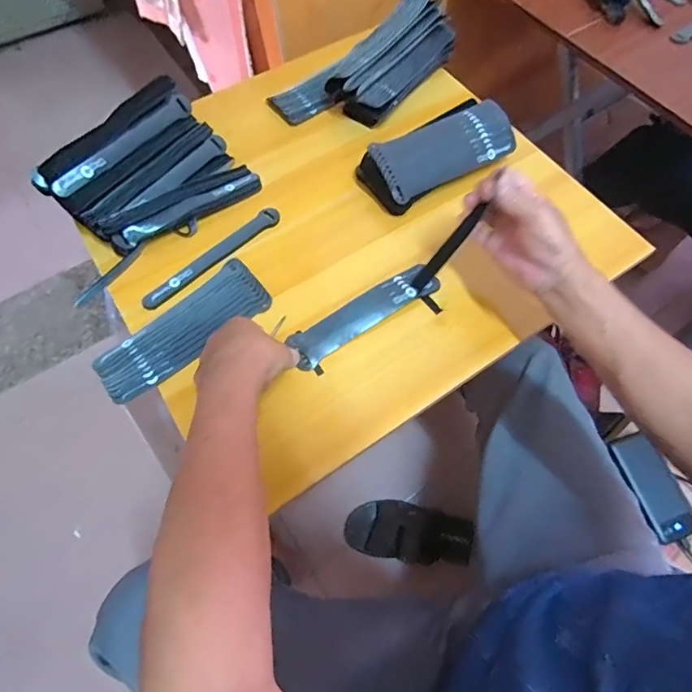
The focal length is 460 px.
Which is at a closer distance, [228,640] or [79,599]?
[228,640]

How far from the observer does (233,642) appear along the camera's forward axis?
0.823ft

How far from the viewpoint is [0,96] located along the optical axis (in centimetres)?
164.7

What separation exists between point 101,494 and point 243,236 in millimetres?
895

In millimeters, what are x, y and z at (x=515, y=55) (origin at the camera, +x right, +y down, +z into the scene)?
(350, -599, 910)

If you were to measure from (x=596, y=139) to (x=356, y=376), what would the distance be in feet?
2.51

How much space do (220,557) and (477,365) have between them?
0.34 metres

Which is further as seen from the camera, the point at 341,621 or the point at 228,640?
the point at 341,621

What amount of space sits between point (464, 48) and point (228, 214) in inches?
27.61

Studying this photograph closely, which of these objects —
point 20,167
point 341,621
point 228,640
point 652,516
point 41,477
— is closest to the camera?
point 228,640

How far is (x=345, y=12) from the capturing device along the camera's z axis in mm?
786

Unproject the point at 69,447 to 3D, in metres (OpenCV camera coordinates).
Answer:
(-0.671, 0.247, 1.166)

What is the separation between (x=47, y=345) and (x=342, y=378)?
0.88m

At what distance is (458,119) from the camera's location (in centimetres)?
60.4

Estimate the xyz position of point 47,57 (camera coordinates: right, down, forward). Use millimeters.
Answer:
(-1016, -991, 1607)

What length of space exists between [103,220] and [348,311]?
30.9 centimetres

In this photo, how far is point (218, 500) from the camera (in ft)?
1.01

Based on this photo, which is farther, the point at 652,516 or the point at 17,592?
the point at 17,592

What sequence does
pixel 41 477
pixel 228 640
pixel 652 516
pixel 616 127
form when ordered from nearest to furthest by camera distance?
pixel 228 640
pixel 652 516
pixel 616 127
pixel 41 477

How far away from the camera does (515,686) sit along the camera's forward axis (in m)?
0.29

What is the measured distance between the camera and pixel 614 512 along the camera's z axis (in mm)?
541

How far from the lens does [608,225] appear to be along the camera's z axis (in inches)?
23.24

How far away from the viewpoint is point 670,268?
1.10 m
